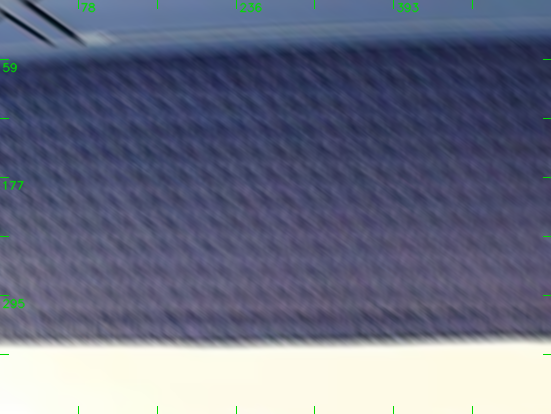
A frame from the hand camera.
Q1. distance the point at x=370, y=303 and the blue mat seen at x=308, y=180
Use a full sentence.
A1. Taking depth into account, the point at x=370, y=303 and the blue mat seen at x=308, y=180 are 0.039 meters apart.

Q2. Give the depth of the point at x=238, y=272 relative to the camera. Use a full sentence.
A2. Measured from the camera, the point at x=238, y=272 is 0.295 meters away.

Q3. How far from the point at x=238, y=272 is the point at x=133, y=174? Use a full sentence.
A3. The point at x=133, y=174 and the point at x=238, y=272 are 0.041 meters apart.

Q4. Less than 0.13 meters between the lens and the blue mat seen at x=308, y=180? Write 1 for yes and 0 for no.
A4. 0

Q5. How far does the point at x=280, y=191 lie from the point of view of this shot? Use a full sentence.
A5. Measured from the camera, the point at x=280, y=191 is 0.293 meters away.

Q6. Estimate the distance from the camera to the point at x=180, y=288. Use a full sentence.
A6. The point at x=180, y=288 appears at a camera distance of 0.297 meters.

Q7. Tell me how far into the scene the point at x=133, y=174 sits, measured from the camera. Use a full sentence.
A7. The range from the camera to the point at x=133, y=174 is 0.298 meters.

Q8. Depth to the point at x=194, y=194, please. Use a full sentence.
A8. Seen from the camera, the point at x=194, y=194 lies at a depth of 0.296 meters.

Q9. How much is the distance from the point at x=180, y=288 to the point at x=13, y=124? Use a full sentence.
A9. The real-world distance between the point at x=180, y=288 and the point at x=13, y=124 is approximately 0.069 meters.

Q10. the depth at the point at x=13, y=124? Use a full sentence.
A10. In camera coordinates, the point at x=13, y=124 has a depth of 0.303 meters.

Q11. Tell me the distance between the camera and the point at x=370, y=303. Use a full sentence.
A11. The distance between the lens and the point at x=370, y=303 is 0.292 meters.

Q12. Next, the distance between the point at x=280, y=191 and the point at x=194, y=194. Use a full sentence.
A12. The segment joining the point at x=280, y=191 and the point at x=194, y=194 has a length of 0.025 meters.

